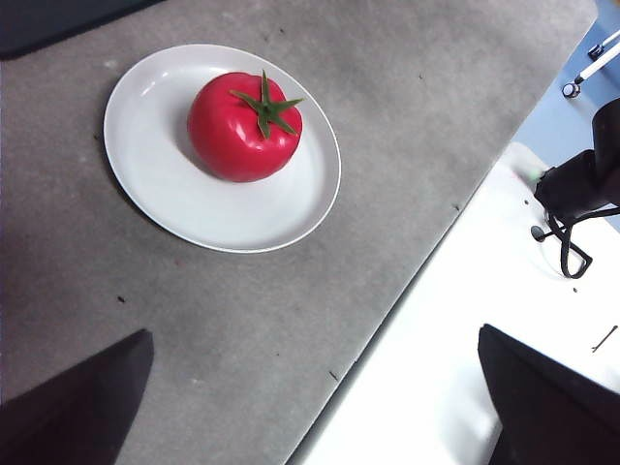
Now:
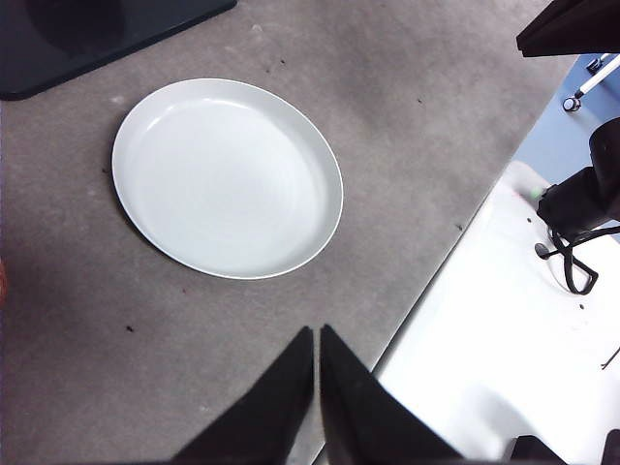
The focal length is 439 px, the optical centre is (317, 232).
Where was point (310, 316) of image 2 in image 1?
[304, 292]
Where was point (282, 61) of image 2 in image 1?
[281, 30]
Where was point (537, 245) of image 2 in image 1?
[533, 228]
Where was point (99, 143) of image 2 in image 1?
[90, 109]
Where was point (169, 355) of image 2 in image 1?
[161, 326]
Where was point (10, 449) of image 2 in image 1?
out of view
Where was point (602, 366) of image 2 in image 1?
[592, 349]
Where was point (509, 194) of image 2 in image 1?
[507, 175]
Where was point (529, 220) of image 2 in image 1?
[526, 202]
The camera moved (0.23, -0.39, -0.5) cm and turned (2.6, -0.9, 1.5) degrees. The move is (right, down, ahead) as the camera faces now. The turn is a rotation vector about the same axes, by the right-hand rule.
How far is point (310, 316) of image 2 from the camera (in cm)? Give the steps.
In image 1: (304, 292)
Lens distortion: small
Corrected for the turn = (304, 292) rotated by (-2.6, 0.9, -1.5) degrees = (313, 313)
Shift in x = 313 − 310 = 3 px, too small to triangulate
Depth ≈ 35.0 cm
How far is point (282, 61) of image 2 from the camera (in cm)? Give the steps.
In image 1: (281, 30)
Lens distortion: small
Corrected for the turn = (281, 30) rotated by (-2.6, 0.9, -1.5) degrees = (284, 55)
Shift in y = 55 − 61 = -6 px, too small to triangulate
Depth ≈ 45.7 cm
